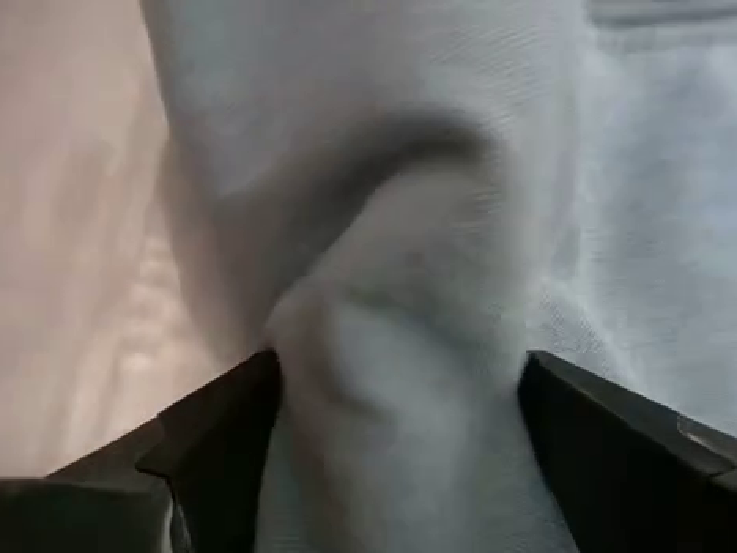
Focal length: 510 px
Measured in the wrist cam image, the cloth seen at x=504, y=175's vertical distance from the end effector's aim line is 41 millimetres up.
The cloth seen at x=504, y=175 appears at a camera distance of 107 millimetres.
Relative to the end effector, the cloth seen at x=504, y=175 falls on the right.
